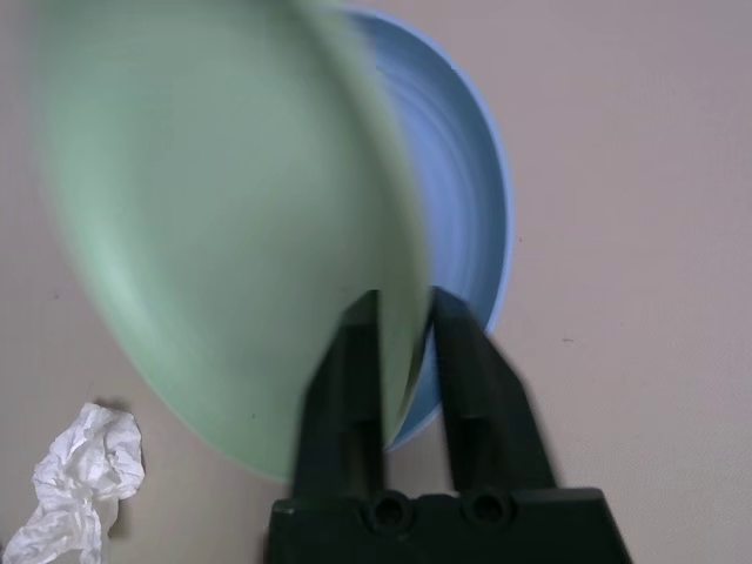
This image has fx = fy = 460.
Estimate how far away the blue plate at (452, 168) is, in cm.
19.4
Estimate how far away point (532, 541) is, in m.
0.06
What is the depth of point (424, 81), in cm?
20.2
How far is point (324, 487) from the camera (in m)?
0.07
